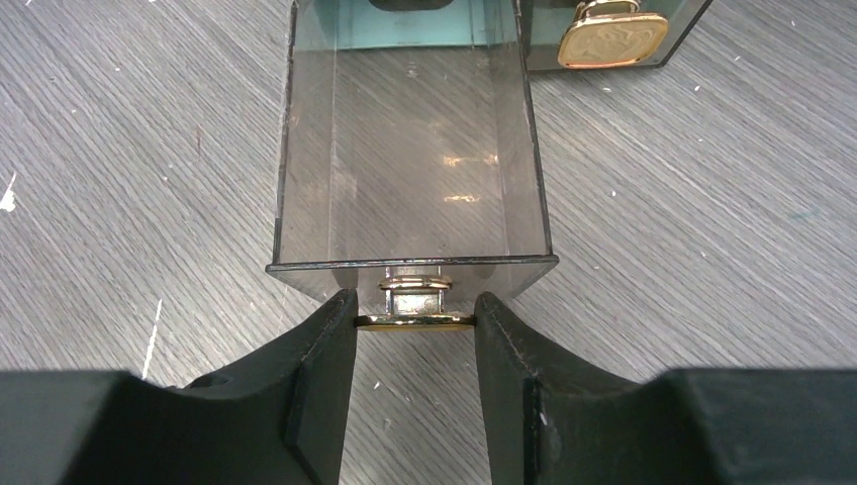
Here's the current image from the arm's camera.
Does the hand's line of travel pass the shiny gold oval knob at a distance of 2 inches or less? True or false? False.
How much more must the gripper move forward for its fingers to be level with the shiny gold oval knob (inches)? Still 3.2 inches.
